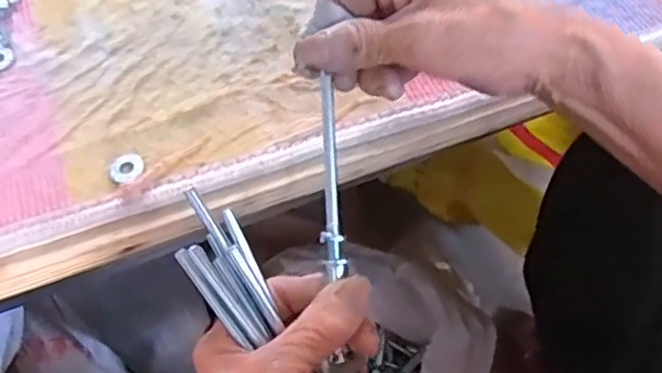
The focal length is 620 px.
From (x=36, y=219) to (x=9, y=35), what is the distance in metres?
0.146

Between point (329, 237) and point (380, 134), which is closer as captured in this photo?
point (329, 237)

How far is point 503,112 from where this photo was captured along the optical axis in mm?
379

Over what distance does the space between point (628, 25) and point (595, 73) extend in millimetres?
161

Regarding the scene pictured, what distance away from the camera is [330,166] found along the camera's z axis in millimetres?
308

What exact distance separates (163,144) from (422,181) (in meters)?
0.407

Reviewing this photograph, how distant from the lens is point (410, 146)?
373mm

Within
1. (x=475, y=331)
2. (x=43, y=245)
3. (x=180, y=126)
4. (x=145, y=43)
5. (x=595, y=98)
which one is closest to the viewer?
(x=595, y=98)

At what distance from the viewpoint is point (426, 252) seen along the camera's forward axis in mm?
793

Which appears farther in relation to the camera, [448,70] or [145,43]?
[145,43]

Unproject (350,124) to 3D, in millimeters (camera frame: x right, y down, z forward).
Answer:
(11, -36, 365)

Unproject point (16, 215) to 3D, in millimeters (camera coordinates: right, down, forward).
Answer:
(-166, 15, 329)

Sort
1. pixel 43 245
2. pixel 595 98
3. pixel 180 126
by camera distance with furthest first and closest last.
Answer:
pixel 180 126, pixel 43 245, pixel 595 98

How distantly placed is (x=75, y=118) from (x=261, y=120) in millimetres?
109

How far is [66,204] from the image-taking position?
1.089 feet

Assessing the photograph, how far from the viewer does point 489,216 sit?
713 mm

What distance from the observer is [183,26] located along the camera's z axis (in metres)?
0.406

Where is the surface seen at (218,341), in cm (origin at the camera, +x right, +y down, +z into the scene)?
(-5.4, 7.4, 29.8)

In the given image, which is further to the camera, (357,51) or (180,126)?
(180,126)

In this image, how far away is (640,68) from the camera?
27.0cm

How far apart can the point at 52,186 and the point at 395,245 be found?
0.498 metres

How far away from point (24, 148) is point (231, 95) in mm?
121

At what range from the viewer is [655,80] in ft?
0.886
